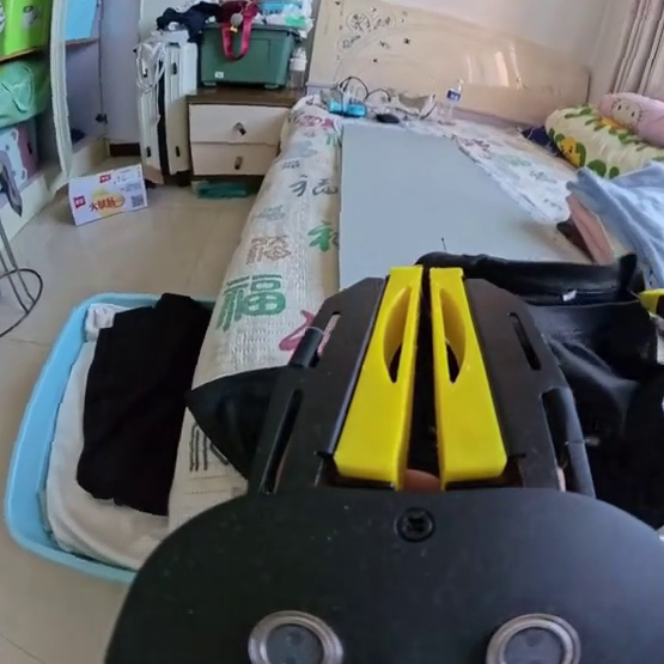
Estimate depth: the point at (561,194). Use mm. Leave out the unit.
935
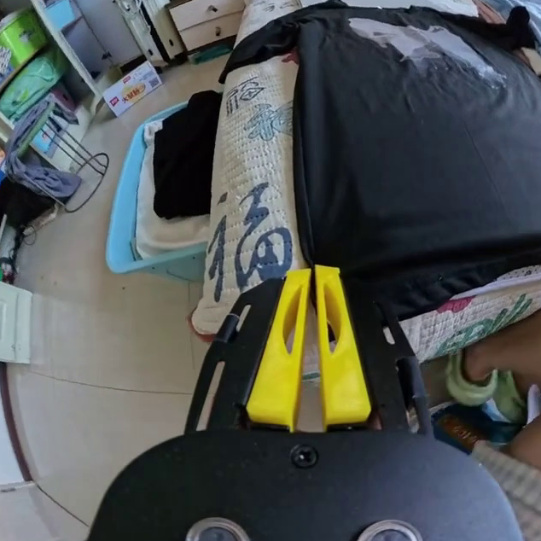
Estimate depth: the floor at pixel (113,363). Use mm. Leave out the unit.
857
